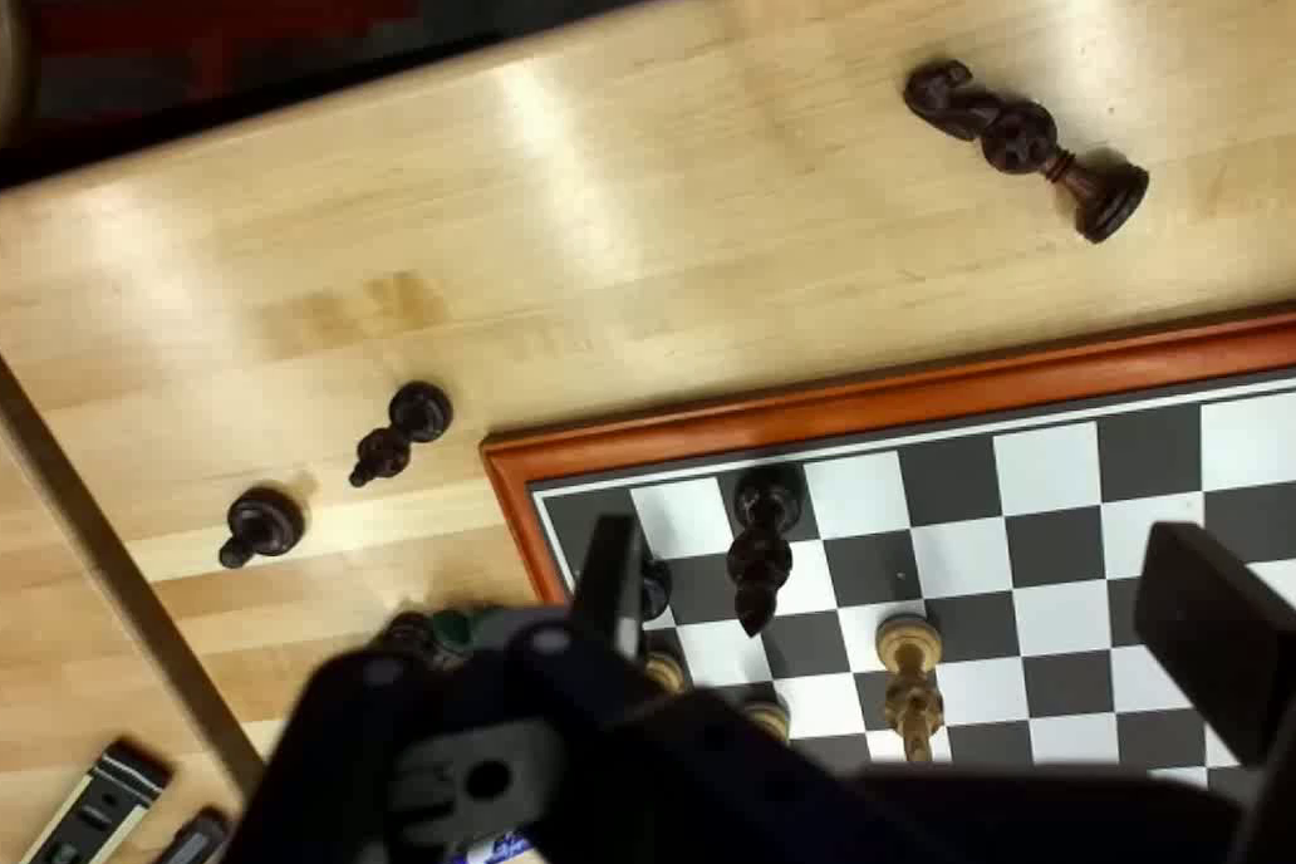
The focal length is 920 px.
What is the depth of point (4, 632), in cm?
53.6
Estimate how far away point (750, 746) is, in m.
0.089
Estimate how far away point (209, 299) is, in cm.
41.6
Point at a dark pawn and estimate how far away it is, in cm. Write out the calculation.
Pixel: (264, 514)
Endpoints: (247, 491), (266, 555)
Apparent span = √((266 − 247)² + (555 − 491)²) = 67 px
Real span ≈ 3.3 cm
Depth = focal length × real span ÷ apparent span = 920 × 3.3 ÷ 67 = 45.3 cm
